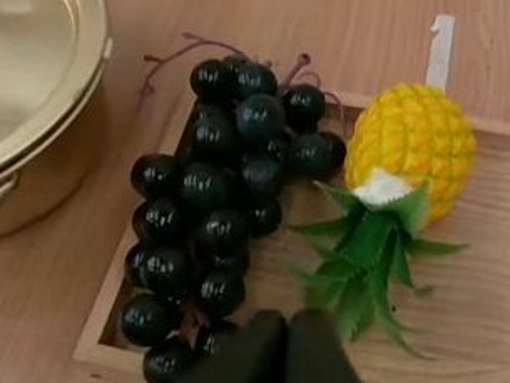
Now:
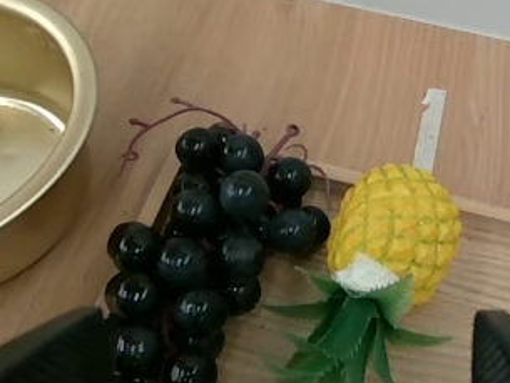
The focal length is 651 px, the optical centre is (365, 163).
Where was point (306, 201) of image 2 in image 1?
[322, 127]
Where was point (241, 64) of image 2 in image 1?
[249, 1]
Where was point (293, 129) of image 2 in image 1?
[304, 58]
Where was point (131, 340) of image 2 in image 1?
[160, 259]
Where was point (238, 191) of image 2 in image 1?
[254, 115]
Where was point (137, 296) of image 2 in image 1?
[163, 220]
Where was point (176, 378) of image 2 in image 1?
[206, 294]
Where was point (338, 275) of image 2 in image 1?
[356, 191]
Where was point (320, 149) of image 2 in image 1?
[332, 77]
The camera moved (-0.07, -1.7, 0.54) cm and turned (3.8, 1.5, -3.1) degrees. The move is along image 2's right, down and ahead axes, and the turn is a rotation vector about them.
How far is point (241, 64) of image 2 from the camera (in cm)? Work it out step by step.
Match in image 1: (249, 1)
Lens distortion: small
Corrected for the turn = (249, 1) rotated by (-3.8, -1.5, 3.1) degrees = (241, 39)
Disparity in y = 39 - 64 = -25 px
Pixels from centre = 39 - 163 = -124 px
Depth = (focal length · move down - pixels from centre · move ahead) / disparity = (651 · (-1.7) - (-124) · 0.54) / (-25) = (-1106.7 - (-66.96)) / (-25) = -1039.74 / (-25) = 41.6 cm
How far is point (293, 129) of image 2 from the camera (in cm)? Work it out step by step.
Match in image 1: (304, 58)
Lens distortion: small
Corrected for the turn = (304, 58) rotated by (-3.8, -1.5, 3.1) degrees = (292, 98)
Disparity in y = 98 - 129 = -31 px
Pixels from centre = 98 - 163 = -65 px
Depth = (focal length · move down - pixels from centre · move ahead) / disparity = (651 · (-1.7) - (-65) · 0.54) / (-31) = (-1106.7 - (-35.1)) / (-31) = -1071.6 / (-31) = 34.6 cm
